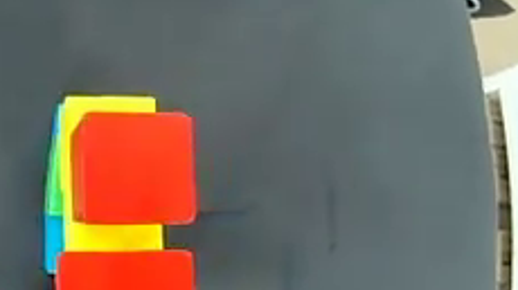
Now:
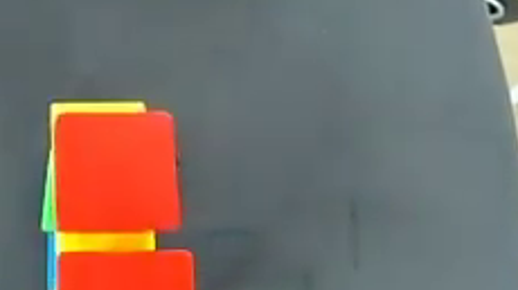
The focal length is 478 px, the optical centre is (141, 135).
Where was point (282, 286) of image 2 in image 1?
[266, 271]
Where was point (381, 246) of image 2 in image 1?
[359, 235]
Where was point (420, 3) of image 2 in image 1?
[405, 2]
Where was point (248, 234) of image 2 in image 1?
[236, 221]
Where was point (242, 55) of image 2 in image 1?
[235, 46]
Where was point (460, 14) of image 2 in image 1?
[443, 12]
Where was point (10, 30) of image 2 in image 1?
[9, 13]
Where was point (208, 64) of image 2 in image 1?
[202, 54]
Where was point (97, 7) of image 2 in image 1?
out of view
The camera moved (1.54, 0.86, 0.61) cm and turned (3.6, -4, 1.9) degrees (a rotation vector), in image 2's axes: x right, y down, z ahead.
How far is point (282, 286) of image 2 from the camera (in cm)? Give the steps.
Same point in image 1: (266, 271)
Lens distortion: too large to triangulate
Depth by eye ≈ 23.4 cm
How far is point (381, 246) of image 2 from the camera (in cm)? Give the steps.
Same point in image 1: (359, 235)
Lens distortion: too large to triangulate
Depth by eye ≈ 24.9 cm
